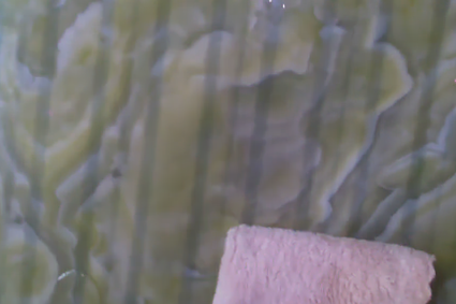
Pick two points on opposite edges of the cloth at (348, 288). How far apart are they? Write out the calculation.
True span ≈ 13.5 cm
Opposite edges: (217, 277), (430, 295)
Apparent span = √((430 − 217)² + (295 − 277)²) = 214 px
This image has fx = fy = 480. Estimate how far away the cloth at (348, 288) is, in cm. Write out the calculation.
Distance from the camera = focal length × true span / apparent span = 480 × 13.5 / 214 = 30.3 cm
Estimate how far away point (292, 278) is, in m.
0.302
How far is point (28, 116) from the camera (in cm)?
35.6
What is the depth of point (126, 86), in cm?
35.5
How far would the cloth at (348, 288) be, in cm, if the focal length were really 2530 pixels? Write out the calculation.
Distance from the camera = focal length × true span / apparent span = 2530 × 13.5 / 214 = 159.6 cm
